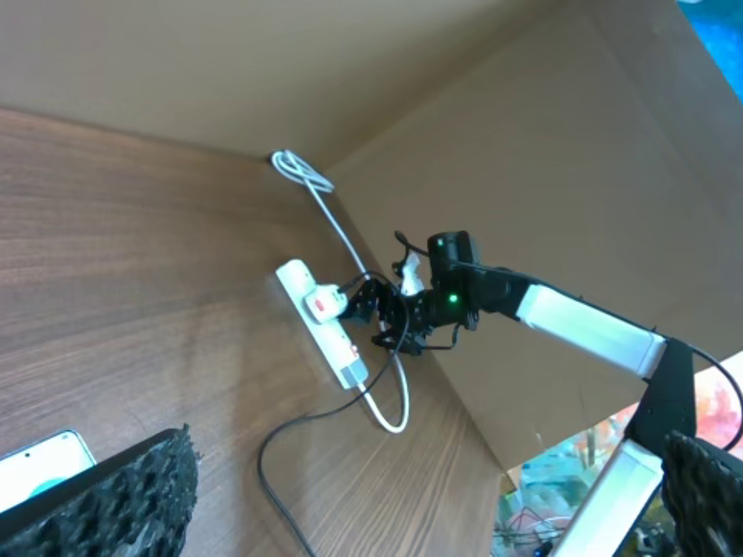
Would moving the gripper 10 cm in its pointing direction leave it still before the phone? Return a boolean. true
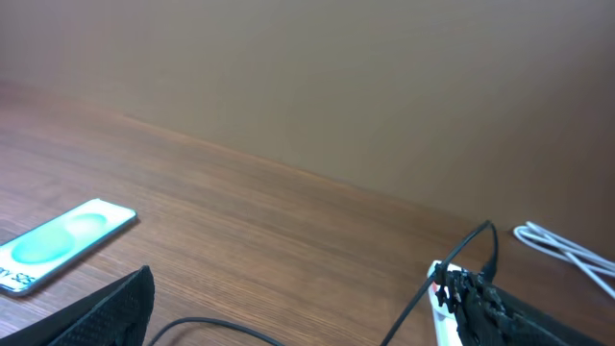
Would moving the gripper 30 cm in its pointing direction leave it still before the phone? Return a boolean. false
